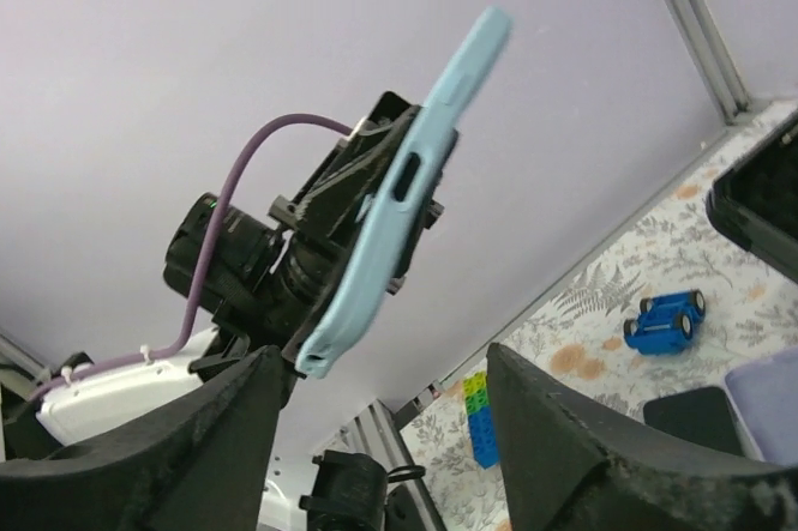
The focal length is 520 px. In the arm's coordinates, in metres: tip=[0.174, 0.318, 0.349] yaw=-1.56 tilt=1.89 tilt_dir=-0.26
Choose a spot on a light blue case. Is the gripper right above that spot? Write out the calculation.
Light blue case: pixel (487, 30)
Going straight down, the gripper lands: below the image
Error right in the image ≈ 0.084 m
Error up in the image ≈ 0.087 m
Image right, in the arm's axes = (cos(yaw), sin(yaw)) = (cos(-1.56), sin(-1.56)) = (0.011, -1.000)
Image up, in the arm's axes = (-sin(yaw), cos(yaw)) = (1.000, 0.011)
Move = error right × image right + error up × image up = 0.084 × (0.011, -1.000) + 0.087 × (1.000, 0.011) = (0.088, -0.083) m
New position = tip + move = (0.174, 0.318) + (0.088, -0.083) = (0.262, 0.235) m
Distance to move = √(0.088² + (-0.083)²) = 0.121 m
Lined up (within 0.02 m)? 0.121 ≥ 0.02, so no
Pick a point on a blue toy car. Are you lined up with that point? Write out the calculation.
Blue toy car: pixel (661, 332)
Going straight down, the gripper lands: below the image
Error right in the image ≈ 0.091 m
Error up in the image ≈ 0.302 m
Image right, in the arm's axes = (cos(yaw), sin(yaw)) = (cos(-1.56), sin(-1.56)) = (0.011, -1.000)
Image up, in the arm's axes = (-sin(yaw), cos(yaw)) = (1.000, 0.011)
Move = error right × image right + error up × image up = 0.091 × (0.011, -1.000) + 0.302 × (1.000, 0.011) = (0.303, -0.088) m
New position = tip + move = (0.174, 0.318) + (0.303, -0.088) = (0.477, 0.230) m
Distance to move = √(0.303² + (-0.088)²) = 0.316 m
Lined up (within 0.02 m)? 0.316 ≥ 0.02, so no
